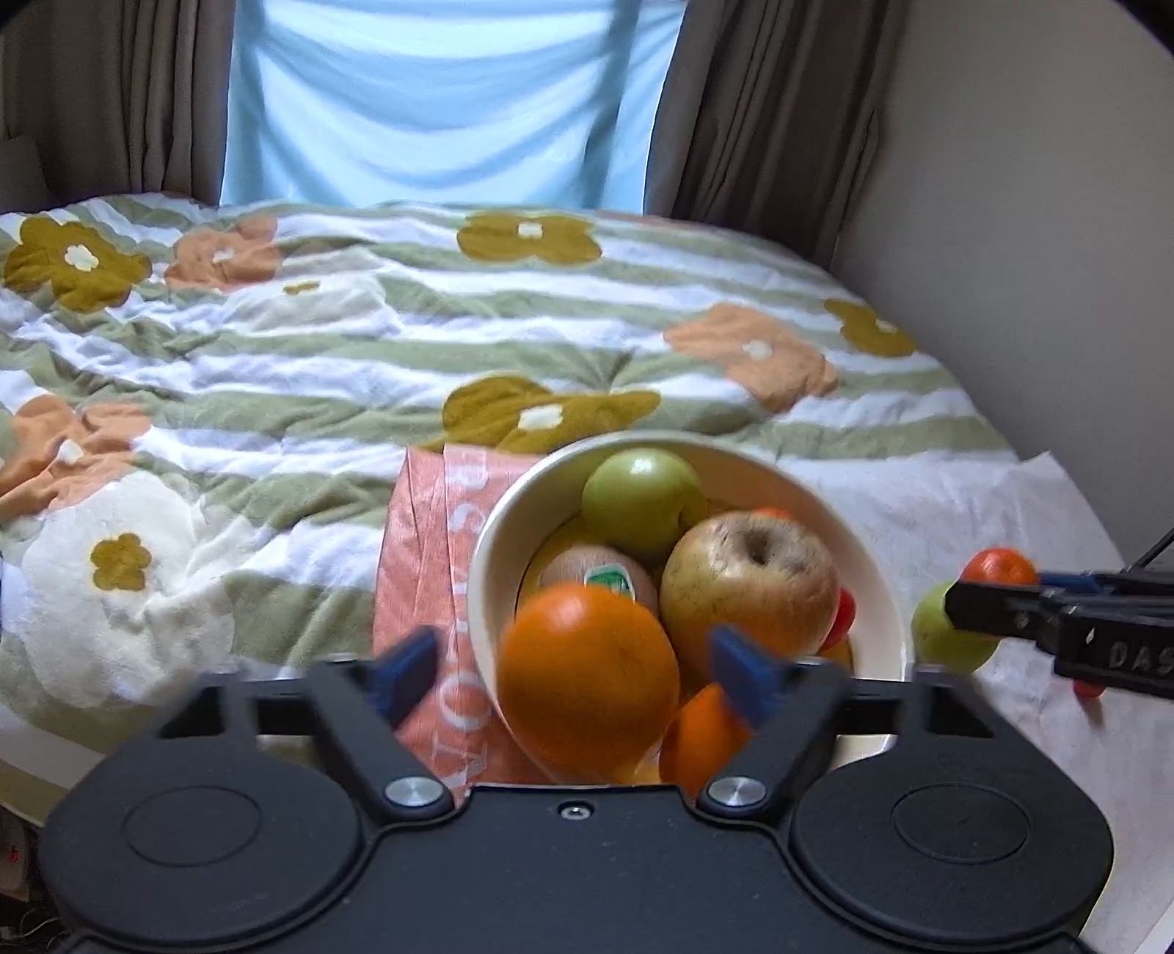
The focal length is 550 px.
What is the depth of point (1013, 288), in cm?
78.8
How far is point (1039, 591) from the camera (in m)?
0.125
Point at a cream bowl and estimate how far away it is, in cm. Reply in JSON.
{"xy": [548, 492], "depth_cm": 24.7}
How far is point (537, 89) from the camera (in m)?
1.078
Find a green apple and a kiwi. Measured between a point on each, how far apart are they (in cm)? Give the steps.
Green apple: pixel (642, 498), depth ~ 22.6 cm
Kiwi: pixel (580, 564), depth ~ 21.0 cm
Gap across the image ~ 3.6 cm
Depth gap = 22.6 - 21.0 = 1.6 cm
Straight-line distance = sqrt(gap across the image**2 + depth gap**2) = sqrt(3.6**2 + 1.6**2) = 3.9 cm
